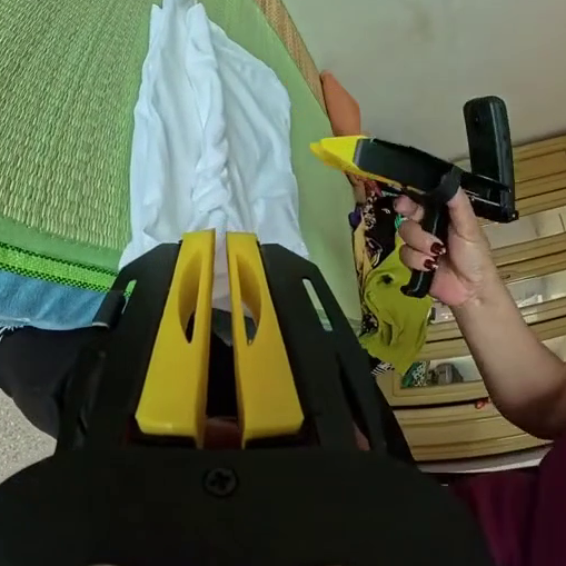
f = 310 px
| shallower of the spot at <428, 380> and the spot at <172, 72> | The spot at <172, 72>. |
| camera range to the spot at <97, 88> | 17.4 centimetres. |
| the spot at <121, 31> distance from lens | 19.9 centimetres. |
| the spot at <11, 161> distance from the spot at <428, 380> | 210.1 centimetres. |
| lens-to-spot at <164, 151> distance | 20.8 centimetres. |
